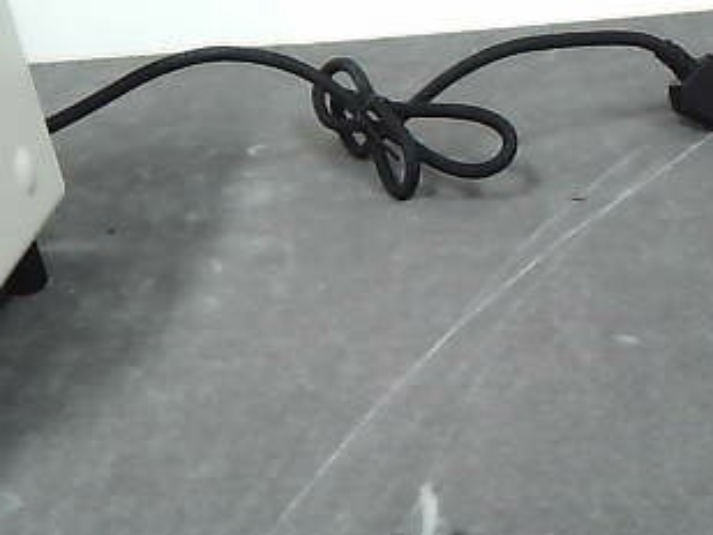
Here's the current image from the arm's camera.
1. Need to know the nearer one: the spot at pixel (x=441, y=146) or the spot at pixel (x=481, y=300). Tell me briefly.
The spot at pixel (x=481, y=300).
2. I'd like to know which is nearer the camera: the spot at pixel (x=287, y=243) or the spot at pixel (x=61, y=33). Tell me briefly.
Closer: the spot at pixel (x=287, y=243)
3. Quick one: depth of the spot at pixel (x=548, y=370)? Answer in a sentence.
I'd estimate 36.5 cm.
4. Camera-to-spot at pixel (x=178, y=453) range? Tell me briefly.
35.1 cm from the camera.
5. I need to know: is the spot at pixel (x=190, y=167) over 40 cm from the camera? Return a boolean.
True
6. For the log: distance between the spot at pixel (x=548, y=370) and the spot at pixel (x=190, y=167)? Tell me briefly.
Roughly 27.9 cm in a straight line.
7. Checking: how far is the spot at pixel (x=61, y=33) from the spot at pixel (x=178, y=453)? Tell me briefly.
Somewhere around 48.0 cm.
